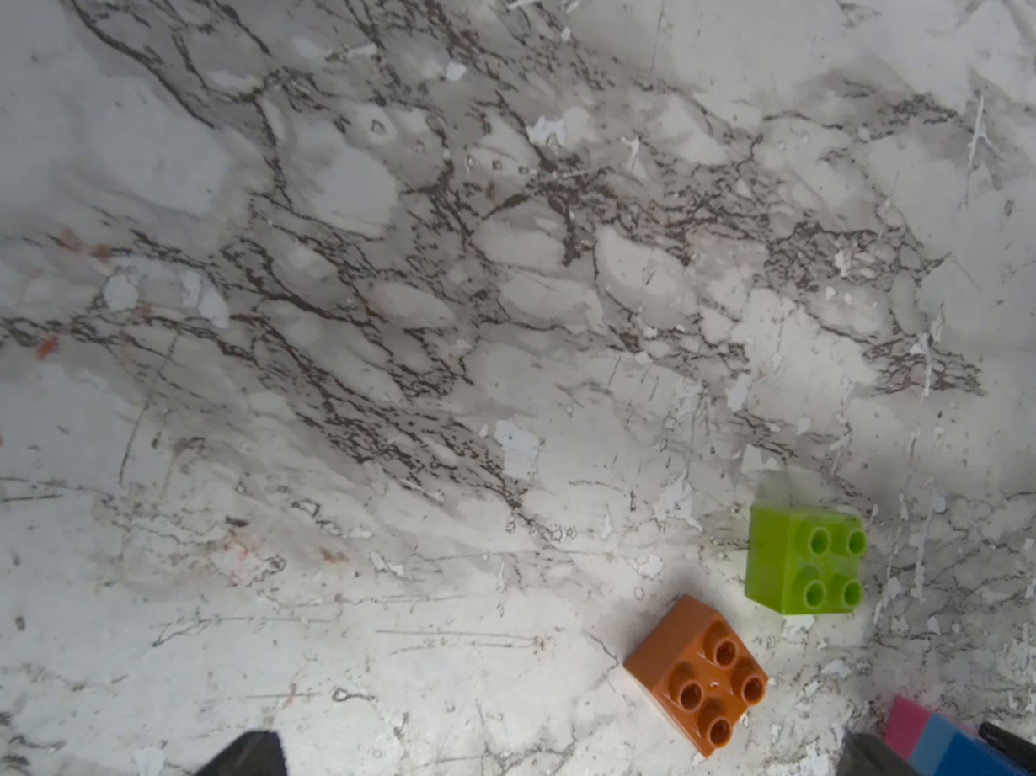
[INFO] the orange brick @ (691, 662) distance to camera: 17.6 centimeters
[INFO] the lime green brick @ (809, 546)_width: 3.7 centimeters
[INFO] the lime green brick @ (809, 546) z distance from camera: 18.4 centimeters
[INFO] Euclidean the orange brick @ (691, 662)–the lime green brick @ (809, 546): 5.2 centimeters
